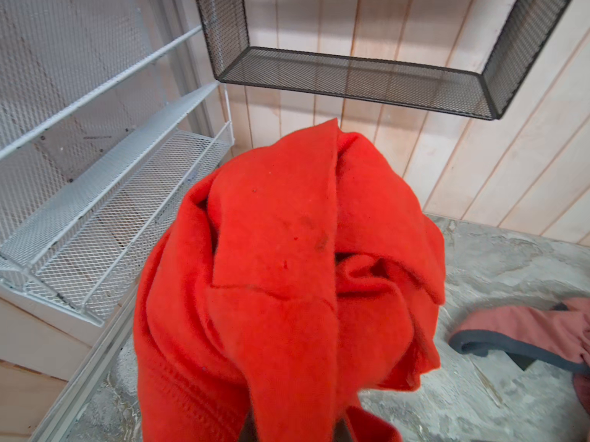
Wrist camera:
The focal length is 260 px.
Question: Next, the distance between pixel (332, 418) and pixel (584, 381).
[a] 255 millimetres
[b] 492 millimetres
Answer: [b] 492 millimetres

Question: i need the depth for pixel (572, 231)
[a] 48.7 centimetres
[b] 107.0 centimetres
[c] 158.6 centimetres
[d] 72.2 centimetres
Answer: [a] 48.7 centimetres

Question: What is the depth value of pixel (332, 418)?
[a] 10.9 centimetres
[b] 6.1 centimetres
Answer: [b] 6.1 centimetres

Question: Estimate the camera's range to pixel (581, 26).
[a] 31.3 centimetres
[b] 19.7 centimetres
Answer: [a] 31.3 centimetres

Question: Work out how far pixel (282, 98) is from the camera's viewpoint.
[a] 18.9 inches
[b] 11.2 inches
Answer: [a] 18.9 inches

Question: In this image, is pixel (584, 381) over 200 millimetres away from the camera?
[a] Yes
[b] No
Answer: [a] Yes

